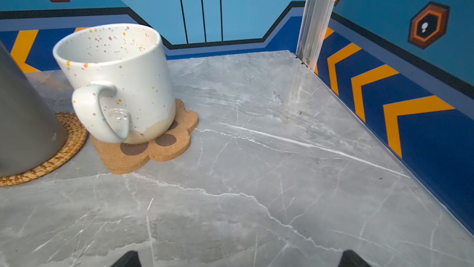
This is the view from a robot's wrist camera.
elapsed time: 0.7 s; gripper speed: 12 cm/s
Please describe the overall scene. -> A white mug with orange-brown specks sits on a brown, scallop-edged coaster on a grey marbled surface. Part of a dark grey object on a woven mat shows at the left edge. Blue panels with orange chevrons stand behind and to the right.
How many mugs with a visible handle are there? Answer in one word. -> One
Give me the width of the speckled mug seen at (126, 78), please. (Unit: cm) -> 8.6 cm
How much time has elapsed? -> The elapsed time is 0.7 s.
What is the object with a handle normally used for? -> Holding drinks
